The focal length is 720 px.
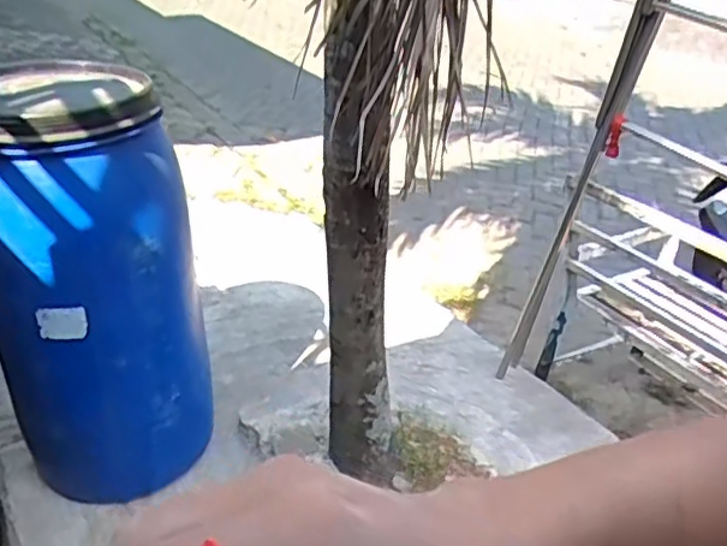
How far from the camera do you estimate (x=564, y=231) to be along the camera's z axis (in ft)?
7.090

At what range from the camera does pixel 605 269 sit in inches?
88.94

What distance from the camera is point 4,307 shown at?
1478 millimetres

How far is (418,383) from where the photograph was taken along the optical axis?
2154 millimetres

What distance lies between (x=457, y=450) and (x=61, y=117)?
1223 millimetres

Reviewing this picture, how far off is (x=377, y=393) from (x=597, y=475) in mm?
1288

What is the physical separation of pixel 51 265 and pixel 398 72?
0.764 meters

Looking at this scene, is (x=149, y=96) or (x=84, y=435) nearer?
(x=149, y=96)

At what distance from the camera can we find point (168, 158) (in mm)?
1511

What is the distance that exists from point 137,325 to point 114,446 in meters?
0.353

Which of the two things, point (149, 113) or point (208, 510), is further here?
point (149, 113)

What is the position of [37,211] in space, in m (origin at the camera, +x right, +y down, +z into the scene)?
(-0.620, -0.118, 1.344)

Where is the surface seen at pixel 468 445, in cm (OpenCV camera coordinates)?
(26.9, 44.5, 187.9)

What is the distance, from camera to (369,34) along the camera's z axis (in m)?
1.133

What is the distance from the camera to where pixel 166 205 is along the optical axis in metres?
1.493

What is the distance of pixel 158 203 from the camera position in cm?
146.7

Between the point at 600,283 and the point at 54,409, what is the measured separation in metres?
1.606

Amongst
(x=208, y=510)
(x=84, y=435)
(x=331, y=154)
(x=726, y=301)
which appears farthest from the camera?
(x=726, y=301)

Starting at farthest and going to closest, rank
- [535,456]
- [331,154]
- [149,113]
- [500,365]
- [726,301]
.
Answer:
[500,365] → [726,301] → [535,456] → [149,113] → [331,154]

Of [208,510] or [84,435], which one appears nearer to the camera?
[208,510]

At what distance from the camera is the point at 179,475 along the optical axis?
5.948 ft

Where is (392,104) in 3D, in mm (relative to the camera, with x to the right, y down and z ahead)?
(48, -281, 1204)

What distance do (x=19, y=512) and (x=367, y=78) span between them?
1.343 meters
